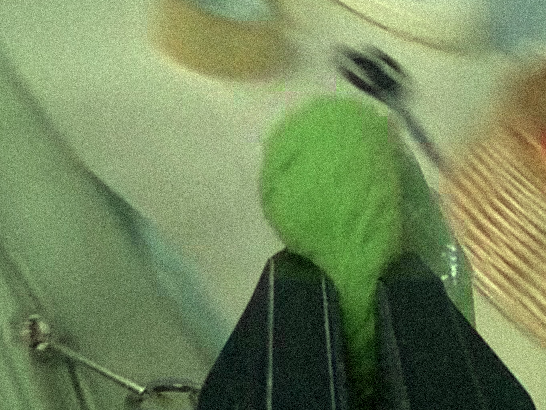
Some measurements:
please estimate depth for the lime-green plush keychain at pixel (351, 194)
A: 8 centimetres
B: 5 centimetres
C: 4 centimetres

A: 8 centimetres

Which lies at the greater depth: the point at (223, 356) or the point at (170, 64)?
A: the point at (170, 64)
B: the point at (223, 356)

A: the point at (170, 64)

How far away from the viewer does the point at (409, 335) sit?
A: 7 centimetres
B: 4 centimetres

A: 7 centimetres

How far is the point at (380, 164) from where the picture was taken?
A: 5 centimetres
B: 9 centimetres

B: 9 centimetres

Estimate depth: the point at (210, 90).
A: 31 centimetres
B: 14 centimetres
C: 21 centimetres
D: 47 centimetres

D: 47 centimetres

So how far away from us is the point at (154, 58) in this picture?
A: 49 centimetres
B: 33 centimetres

A: 49 centimetres

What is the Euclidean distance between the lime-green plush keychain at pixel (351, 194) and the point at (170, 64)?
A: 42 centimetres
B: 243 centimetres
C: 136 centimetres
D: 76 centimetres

A: 42 centimetres

